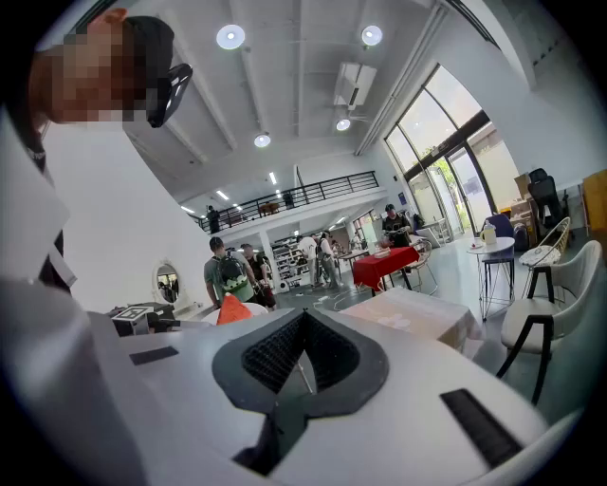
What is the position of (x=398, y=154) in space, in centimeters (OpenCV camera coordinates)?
(342.4, -303.7, 422.9)

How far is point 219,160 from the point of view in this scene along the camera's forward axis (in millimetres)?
5351

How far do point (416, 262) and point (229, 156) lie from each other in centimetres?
725.6

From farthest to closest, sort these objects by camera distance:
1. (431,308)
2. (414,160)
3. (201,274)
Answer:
(414,160), (201,274), (431,308)

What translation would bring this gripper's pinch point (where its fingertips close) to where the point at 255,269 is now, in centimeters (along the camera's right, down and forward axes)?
(-95.4, 56.3, 257.1)

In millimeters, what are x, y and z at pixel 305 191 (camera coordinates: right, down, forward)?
(43, -1850, 5549)

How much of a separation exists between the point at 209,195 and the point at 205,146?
108.40 inches

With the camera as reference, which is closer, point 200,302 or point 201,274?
point 200,302

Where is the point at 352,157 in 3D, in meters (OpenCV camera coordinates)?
(2.128, -3.604, 5.746)

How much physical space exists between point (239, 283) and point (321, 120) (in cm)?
622.6

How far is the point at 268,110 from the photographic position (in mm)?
3932

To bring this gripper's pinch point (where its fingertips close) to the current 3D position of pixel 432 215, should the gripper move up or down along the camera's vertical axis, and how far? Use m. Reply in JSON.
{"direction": "up", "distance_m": 0.738}

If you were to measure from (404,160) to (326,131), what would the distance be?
134.05 inches

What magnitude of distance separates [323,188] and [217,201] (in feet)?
20.26

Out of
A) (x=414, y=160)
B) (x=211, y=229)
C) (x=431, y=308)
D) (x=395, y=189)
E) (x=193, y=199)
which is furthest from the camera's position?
(x=193, y=199)

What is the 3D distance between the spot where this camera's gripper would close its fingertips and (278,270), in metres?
5.42

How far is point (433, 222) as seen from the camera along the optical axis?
3.44 meters

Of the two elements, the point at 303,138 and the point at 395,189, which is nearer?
the point at 395,189

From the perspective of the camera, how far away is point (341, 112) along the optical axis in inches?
172.73

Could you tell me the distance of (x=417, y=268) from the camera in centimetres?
169.0

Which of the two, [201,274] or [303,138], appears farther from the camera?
[303,138]

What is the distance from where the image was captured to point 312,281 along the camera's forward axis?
4.61m

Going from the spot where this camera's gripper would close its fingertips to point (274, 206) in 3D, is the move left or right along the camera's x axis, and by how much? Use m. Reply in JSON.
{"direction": "left", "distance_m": 1.222}

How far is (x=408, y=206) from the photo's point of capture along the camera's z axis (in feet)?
14.06

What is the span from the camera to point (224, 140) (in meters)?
4.67

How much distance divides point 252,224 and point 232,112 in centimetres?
410.5

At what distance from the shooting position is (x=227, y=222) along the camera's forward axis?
551.8 centimetres
